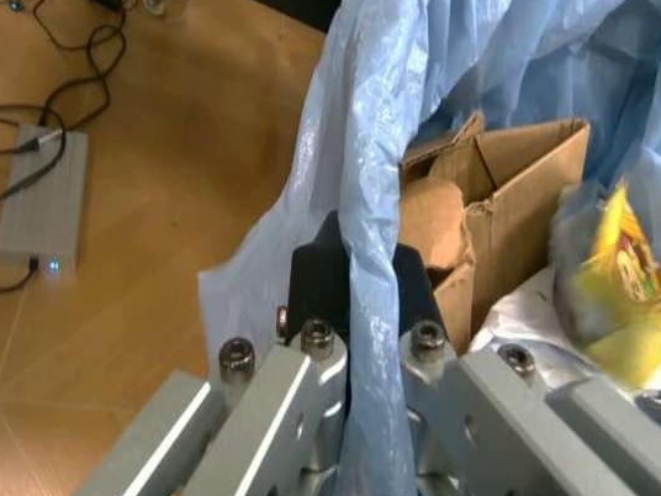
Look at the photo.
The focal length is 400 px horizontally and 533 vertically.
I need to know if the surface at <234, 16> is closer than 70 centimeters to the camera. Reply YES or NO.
NO
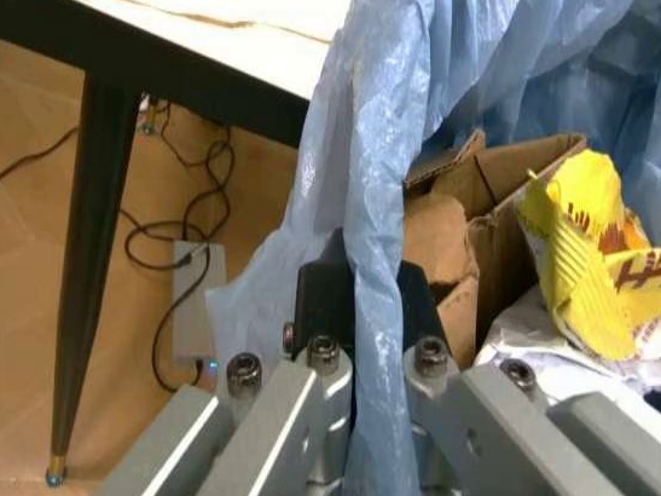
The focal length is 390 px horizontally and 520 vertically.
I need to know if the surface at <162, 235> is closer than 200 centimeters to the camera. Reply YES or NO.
YES
